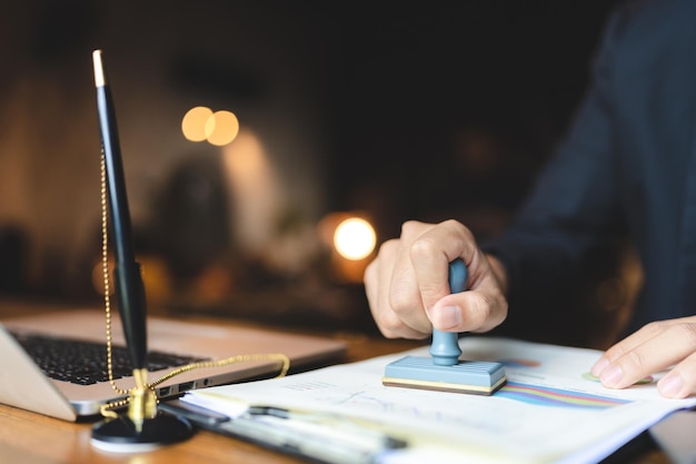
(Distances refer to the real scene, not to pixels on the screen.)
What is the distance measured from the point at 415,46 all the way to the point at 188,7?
4.34 ft

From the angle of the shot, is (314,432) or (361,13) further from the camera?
(361,13)

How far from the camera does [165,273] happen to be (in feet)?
11.4

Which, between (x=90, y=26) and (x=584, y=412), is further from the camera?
(x=90, y=26)

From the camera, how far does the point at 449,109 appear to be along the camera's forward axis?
3.71 m

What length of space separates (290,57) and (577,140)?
3.31 m

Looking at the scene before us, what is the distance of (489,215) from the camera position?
3461mm

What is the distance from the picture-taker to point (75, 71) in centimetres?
346

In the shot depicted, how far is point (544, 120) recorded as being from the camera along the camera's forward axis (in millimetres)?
3352

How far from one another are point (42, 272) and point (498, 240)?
10.6 feet

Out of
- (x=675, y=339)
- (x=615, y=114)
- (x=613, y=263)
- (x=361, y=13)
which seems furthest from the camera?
(x=361, y=13)

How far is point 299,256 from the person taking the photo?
4090 mm

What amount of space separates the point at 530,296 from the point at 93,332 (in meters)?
0.58

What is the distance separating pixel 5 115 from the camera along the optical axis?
3.51 meters

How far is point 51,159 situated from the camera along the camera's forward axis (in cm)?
351

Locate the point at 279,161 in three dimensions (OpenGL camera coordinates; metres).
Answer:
(-0.44, 0.45, -4.25)

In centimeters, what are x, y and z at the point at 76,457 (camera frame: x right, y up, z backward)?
(-15, -13, -37)

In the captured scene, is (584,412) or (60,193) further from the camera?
(60,193)

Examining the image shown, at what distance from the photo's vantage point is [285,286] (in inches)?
148

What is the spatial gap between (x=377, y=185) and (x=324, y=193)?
19.3 inches

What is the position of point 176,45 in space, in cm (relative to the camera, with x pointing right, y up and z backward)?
(-95, 103, -362)

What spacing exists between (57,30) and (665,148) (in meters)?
3.31

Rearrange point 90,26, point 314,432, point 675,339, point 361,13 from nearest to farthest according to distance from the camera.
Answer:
point 314,432, point 675,339, point 90,26, point 361,13
